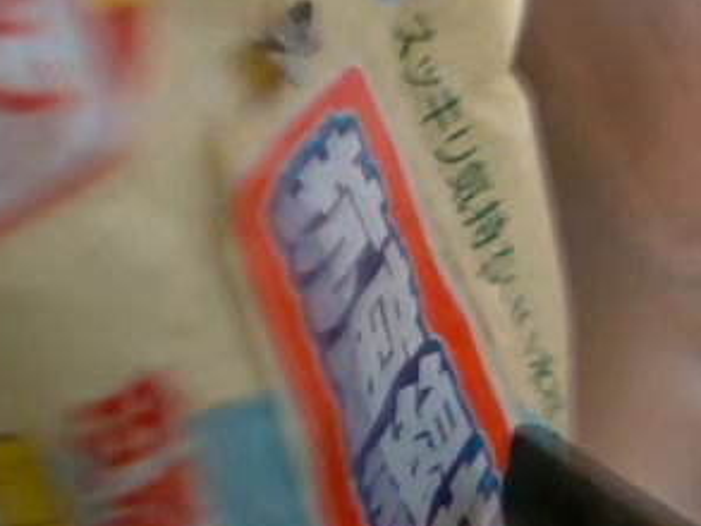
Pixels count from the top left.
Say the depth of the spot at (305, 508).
The spot at (305, 508) sits about 7.9 centimeters away.
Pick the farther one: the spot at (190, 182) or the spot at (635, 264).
Looks like the spot at (635, 264).
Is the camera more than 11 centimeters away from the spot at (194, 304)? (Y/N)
N
